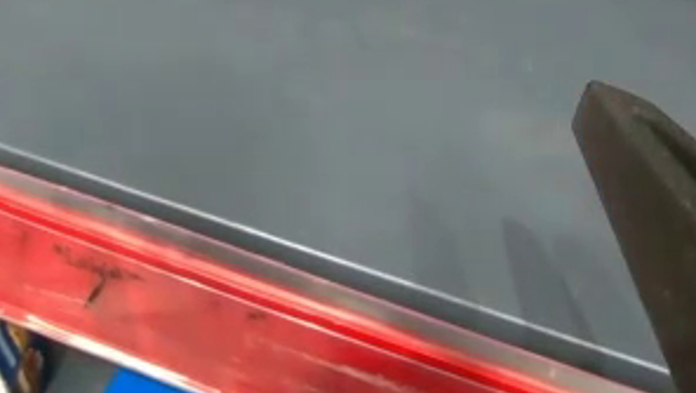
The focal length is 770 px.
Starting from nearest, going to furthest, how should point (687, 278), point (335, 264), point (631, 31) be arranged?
point (687, 278) < point (335, 264) < point (631, 31)

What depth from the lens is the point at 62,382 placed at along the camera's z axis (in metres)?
0.590

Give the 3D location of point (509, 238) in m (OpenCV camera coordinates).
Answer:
(0.042, 0.011, 0.216)

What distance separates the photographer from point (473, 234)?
21.5 cm

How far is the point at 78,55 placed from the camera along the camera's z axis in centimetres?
22.5

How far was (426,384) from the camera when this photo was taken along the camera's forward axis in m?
0.199

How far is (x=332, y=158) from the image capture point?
221mm

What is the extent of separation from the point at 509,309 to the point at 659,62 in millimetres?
111

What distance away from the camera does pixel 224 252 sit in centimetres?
19.8

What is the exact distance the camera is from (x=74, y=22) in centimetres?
23.3

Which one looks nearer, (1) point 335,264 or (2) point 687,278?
(2) point 687,278

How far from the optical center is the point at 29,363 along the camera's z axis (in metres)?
0.544

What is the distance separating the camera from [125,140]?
212 millimetres

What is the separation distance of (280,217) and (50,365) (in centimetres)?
45.4

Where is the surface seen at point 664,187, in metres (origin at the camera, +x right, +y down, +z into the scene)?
(0.040, -0.002, 0.106)

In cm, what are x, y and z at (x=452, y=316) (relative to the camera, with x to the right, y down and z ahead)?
(2.5, 2.9, 20.0)

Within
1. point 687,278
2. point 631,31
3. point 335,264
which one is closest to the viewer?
point 687,278

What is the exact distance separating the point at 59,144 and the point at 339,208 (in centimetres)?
8.1

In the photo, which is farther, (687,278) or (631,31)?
(631,31)

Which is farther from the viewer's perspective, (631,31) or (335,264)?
(631,31)

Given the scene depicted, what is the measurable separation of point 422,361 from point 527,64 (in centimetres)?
10.8

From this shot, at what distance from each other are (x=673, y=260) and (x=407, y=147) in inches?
4.97

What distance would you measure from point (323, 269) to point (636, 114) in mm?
102
